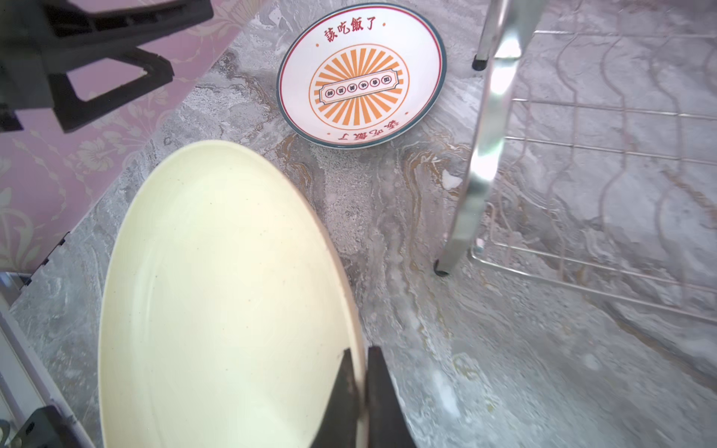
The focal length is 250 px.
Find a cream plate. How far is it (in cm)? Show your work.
Pixel: (362, 70)
Edges: (282, 111), (441, 40)
Size in the image = sqrt((441 - 282)^2 + (111 - 40)^2) = 174 px
True size: about 19.8 cm
Distance = focal length * true size / size in the image = 250 * 19.8 / 174 = 28.4 cm
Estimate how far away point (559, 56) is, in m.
0.28
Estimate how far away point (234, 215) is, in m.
0.14
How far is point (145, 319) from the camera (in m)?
0.17
